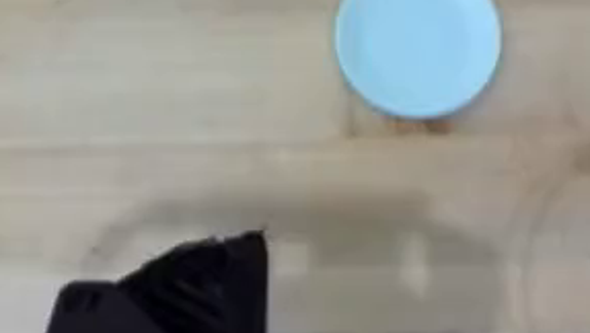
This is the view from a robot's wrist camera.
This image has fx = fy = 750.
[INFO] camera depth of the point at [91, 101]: 52 centimetres
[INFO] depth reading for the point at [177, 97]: 53 centimetres
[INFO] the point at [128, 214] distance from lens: 52 centimetres
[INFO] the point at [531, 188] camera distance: 53 centimetres
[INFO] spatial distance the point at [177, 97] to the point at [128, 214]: 9 centimetres
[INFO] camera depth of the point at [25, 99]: 52 centimetres
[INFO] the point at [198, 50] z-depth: 53 centimetres
